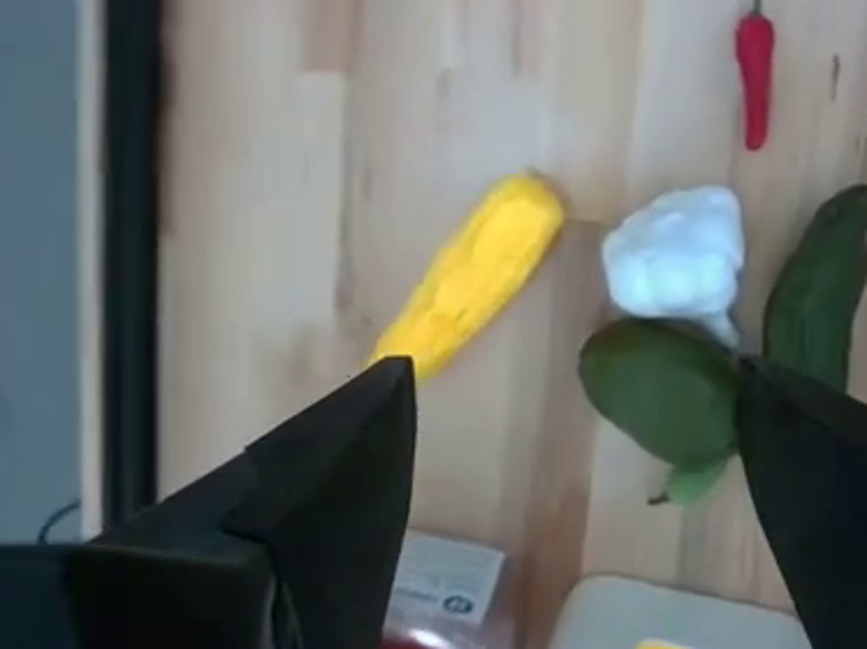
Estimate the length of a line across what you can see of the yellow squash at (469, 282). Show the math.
Physical size ≈ 3.5 cm
Endpoints: (436, 255), (500, 308)
Apparent size = √((500 - 436)² + (308 - 255)²) = 83 px
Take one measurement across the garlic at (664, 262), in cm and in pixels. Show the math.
Physical size ≈ 5.2 cm
Endpoints: (604, 258), (741, 268)
Apparent size = √((741 - 604)² + (268 - 258)²) = 137 px
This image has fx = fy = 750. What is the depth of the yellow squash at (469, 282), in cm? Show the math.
Depth = focal length × physical size / apparent size = 750 × 3.5 / 83 = 31.6 cm
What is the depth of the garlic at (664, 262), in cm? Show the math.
Depth = focal length × physical size / apparent size = 750 × 5.2 / 137 = 28.5 cm
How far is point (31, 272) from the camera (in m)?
1.357
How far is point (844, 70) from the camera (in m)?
0.307
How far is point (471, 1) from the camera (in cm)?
33.1
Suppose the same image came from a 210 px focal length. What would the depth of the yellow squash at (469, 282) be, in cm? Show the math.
Depth = focal length × physical size / apparent size = 210 × 3.5 / 83 = 8.9 cm
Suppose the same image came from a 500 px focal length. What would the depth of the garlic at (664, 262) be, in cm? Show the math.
Depth = focal length × physical size / apparent size = 500 × 5.2 / 137 = 19.0 cm
